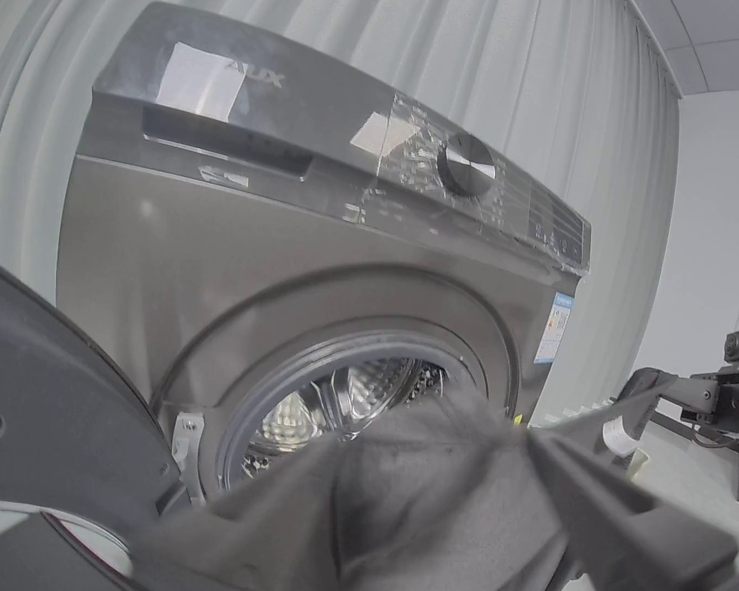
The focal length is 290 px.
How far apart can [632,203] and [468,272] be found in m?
1.730

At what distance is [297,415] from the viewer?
1.889 feet

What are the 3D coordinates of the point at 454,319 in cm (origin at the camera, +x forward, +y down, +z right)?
(29.5, 2.6, 9.0)

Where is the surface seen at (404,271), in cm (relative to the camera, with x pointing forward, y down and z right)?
(25.3, -2.1, 3.1)

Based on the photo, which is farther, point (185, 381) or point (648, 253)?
point (648, 253)

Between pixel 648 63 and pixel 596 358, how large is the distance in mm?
2227

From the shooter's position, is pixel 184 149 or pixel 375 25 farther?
pixel 375 25

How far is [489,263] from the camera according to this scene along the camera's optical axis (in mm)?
279

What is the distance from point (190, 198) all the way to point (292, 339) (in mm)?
129

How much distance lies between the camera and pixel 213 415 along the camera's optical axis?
22.4cm

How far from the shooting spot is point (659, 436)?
117.3 cm

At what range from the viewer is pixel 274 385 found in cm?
23.3

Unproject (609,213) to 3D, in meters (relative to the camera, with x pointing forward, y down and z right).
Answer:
(1.090, -0.424, 1.206)

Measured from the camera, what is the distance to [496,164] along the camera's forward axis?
258 mm

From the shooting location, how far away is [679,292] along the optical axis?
132.6 cm

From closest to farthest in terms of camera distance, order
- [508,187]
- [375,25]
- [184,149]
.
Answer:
[184,149] < [508,187] < [375,25]

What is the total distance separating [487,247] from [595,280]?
136.5 centimetres

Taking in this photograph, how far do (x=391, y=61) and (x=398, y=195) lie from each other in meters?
0.695

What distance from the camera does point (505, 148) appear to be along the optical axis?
82.5cm

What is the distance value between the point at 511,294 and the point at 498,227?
0.297ft

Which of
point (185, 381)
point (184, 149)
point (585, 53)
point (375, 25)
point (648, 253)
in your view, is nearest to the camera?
point (184, 149)

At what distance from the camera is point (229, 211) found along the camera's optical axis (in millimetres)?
185
